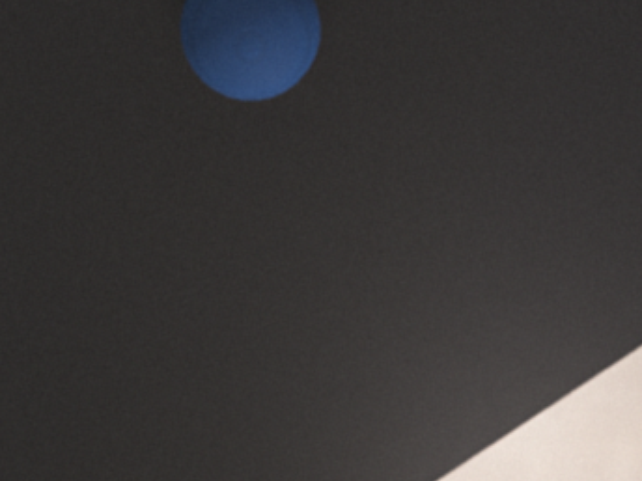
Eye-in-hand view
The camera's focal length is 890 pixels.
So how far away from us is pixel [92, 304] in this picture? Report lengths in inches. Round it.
~13 inches
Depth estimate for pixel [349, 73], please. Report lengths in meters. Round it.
~0.30 meters
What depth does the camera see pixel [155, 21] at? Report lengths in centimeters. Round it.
~29 centimeters
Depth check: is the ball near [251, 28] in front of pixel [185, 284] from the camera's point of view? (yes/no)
yes
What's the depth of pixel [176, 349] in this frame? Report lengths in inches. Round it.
~14 inches
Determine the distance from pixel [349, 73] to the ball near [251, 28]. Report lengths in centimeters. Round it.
~6 centimeters
